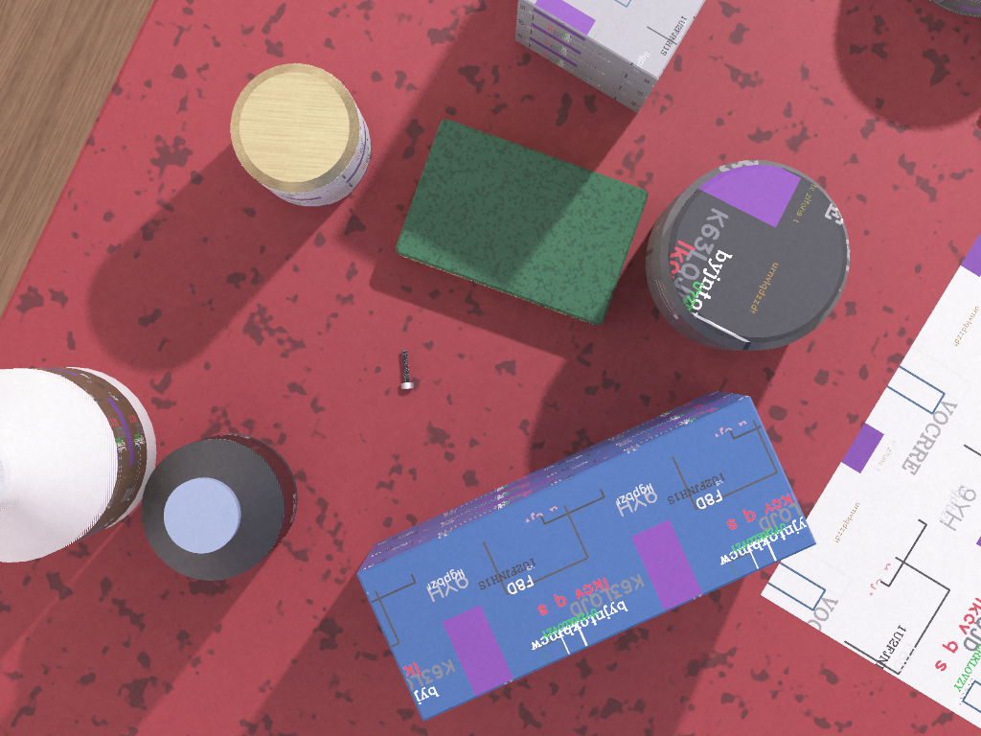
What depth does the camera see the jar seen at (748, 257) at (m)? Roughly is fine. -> 1.3 m
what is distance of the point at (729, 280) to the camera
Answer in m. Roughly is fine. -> 1.3 m
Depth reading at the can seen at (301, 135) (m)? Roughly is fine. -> 1.3 m
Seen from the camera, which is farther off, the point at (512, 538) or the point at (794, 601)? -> The point at (794, 601)
